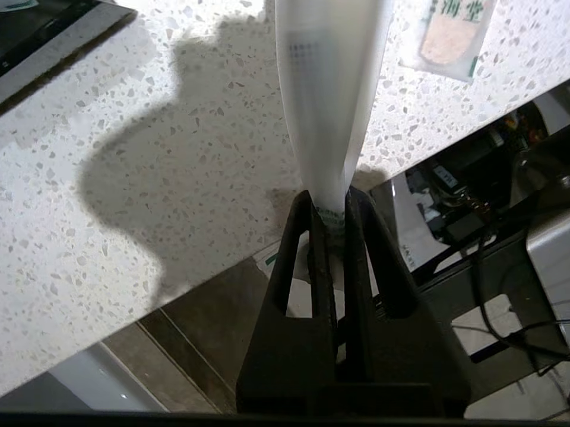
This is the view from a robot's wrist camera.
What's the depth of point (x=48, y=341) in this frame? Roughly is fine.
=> It's roughly 25 cm from the lens.
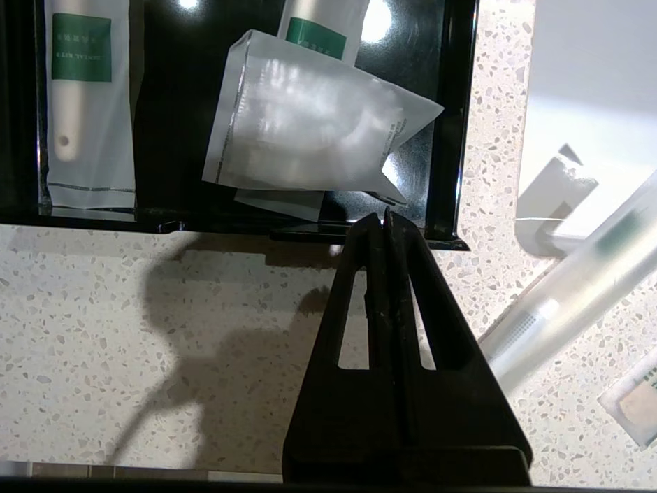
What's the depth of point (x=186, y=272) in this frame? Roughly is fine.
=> It's roughly 24 cm from the lens.
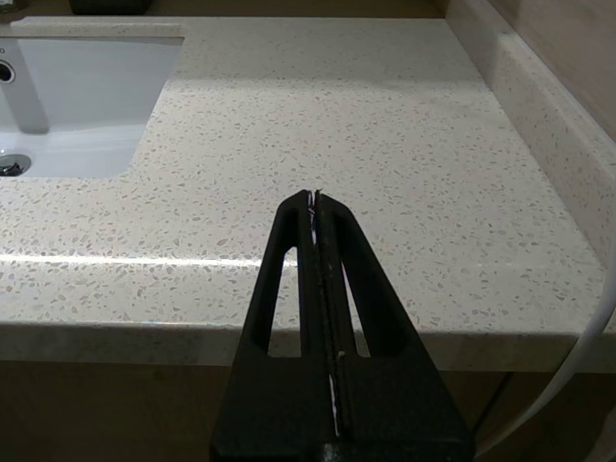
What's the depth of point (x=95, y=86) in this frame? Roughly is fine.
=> It's roughly 55 cm from the lens.
